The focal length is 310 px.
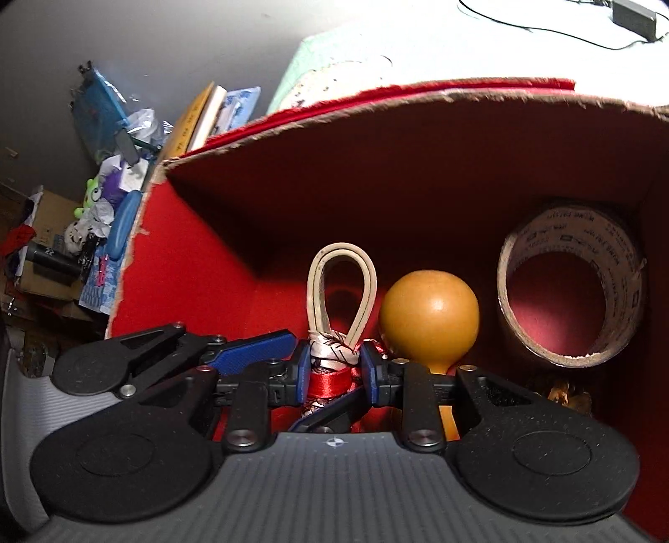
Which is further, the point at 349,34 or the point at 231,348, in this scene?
the point at 349,34

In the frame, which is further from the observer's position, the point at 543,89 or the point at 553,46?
the point at 553,46

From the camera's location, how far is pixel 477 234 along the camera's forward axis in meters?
0.180

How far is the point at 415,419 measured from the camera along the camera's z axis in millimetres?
64

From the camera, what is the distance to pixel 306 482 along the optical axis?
0.146 feet

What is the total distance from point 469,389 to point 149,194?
212mm

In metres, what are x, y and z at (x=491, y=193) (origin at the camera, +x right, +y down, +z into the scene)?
(0.077, -0.039, 0.139)

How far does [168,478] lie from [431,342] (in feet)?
0.418

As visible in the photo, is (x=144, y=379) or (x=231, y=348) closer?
(x=144, y=379)

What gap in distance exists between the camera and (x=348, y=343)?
13.9cm

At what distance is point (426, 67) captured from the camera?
0.274 metres

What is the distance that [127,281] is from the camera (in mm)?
171

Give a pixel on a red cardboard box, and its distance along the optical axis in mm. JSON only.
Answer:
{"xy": [418, 96], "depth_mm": 99}

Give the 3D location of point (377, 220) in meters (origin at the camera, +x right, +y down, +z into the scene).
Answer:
(0.026, -0.033, 0.198)

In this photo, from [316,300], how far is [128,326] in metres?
0.134

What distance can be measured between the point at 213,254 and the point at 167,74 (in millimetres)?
553

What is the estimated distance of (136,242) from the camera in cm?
17.5

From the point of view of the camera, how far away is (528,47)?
220 millimetres
